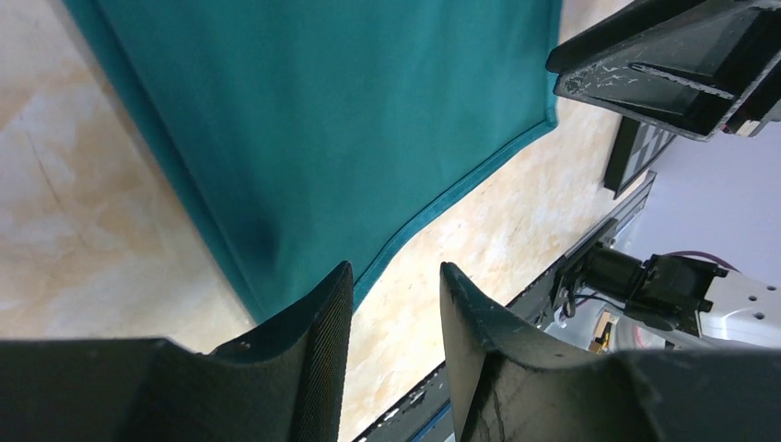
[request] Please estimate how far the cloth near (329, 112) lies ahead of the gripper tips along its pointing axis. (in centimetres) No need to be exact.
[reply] 5 centimetres
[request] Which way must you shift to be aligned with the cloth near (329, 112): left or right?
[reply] left
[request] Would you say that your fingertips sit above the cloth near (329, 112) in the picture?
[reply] no
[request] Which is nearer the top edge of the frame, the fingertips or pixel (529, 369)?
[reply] the fingertips
